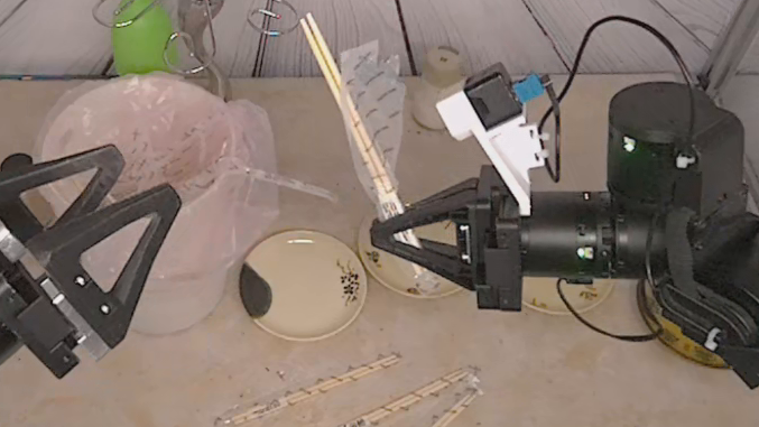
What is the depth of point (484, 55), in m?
1.26
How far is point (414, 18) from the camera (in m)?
1.20
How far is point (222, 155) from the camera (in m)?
0.83
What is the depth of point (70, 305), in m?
0.39
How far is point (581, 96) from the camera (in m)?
1.22
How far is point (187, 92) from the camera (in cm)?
89.5
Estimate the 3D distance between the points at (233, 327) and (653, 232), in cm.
56.4
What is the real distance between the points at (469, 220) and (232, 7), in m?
0.49
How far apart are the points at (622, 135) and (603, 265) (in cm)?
9.6
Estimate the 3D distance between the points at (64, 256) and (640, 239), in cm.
34.6
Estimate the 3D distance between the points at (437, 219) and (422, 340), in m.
0.45
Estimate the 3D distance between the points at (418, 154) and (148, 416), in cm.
50.6
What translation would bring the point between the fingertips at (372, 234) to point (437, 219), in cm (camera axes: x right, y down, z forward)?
3.9, -1.4, -3.3
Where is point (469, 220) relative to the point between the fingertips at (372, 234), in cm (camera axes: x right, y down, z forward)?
5.6, -1.4, -4.7
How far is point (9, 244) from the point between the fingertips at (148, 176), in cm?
8.3
